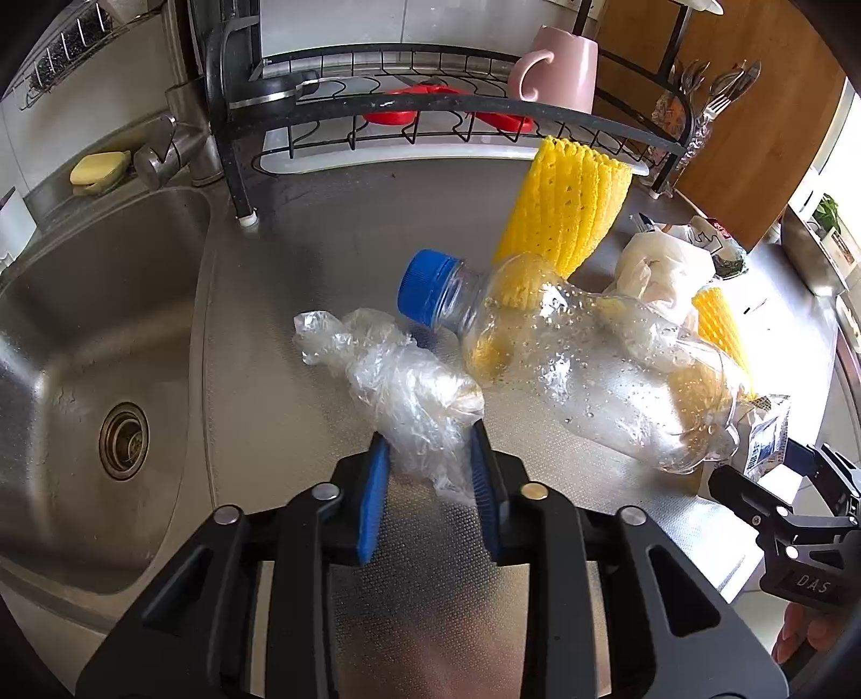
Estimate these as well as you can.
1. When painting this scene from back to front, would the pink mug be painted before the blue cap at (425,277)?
yes
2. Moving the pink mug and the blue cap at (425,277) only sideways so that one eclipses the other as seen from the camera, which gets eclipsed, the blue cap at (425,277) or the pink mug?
the pink mug
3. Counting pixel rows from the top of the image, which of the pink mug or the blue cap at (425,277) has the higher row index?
the blue cap
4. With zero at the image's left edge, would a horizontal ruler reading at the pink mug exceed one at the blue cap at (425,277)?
yes
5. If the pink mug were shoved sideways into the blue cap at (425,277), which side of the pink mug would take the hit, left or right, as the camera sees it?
left
